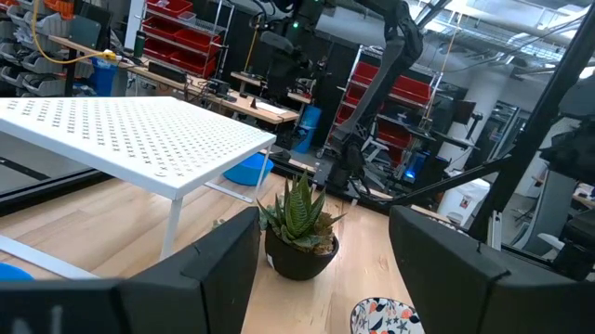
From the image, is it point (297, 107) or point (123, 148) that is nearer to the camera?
point (123, 148)

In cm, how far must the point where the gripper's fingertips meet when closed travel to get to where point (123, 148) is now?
24.4

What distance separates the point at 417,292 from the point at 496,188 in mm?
746

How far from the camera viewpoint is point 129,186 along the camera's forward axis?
488 millimetres

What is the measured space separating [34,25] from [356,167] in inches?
105.85

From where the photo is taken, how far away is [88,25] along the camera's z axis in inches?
87.48

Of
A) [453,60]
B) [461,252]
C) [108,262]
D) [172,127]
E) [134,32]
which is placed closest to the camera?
[461,252]

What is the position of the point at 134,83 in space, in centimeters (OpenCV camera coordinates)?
(-147.9, -77.8, 266.7)

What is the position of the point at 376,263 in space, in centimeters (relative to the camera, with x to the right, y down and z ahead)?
(13.1, 16.0, 51.6)

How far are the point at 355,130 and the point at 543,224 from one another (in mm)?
1522

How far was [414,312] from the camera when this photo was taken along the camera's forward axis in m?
0.326

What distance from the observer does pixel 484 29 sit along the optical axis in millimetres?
3778

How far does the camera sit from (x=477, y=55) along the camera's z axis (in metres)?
3.865

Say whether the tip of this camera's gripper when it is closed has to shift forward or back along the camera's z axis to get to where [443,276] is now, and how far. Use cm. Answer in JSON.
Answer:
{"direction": "back", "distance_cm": 3.6}

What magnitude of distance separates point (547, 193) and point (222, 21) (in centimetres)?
326.7

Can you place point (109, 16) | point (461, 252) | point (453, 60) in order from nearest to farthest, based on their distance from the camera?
1. point (461, 252)
2. point (109, 16)
3. point (453, 60)

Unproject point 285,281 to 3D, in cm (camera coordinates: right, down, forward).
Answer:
(-1.8, 14.6, 39.2)

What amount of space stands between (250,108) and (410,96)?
2.290 metres

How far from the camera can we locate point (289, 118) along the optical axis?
2.127m

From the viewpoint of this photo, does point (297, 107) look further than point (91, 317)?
Yes

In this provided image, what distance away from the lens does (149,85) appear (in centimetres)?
255.7

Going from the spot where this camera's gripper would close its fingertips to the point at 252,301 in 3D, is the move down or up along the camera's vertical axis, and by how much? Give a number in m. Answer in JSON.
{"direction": "down", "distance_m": 0.131}

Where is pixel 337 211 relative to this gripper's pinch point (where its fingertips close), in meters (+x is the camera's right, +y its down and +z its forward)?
(0.075, 0.073, 0.568)

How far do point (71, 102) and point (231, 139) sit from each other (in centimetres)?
19.1

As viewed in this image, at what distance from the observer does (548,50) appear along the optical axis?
3.737 metres

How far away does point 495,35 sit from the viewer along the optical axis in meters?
3.789

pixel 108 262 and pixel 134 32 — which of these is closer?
pixel 108 262
